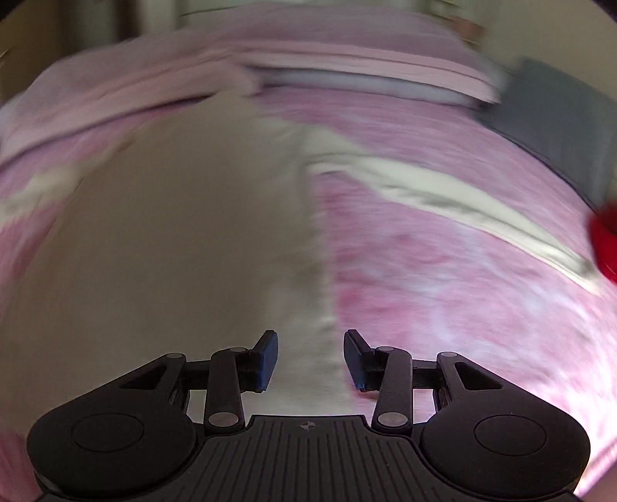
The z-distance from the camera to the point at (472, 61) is 46.8 cm.
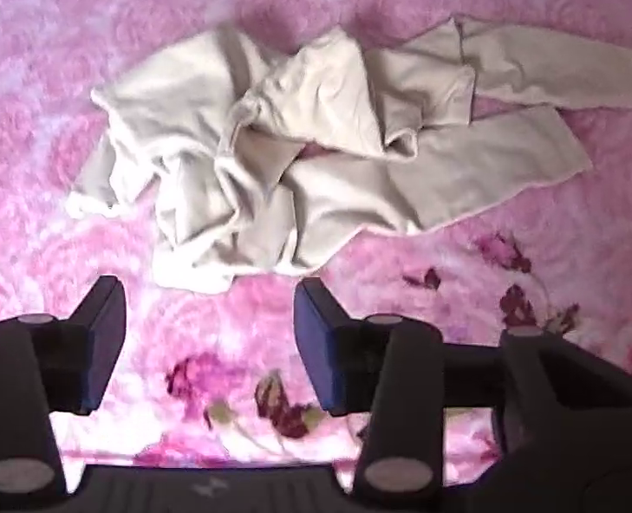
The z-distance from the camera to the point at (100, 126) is 62.6 cm.
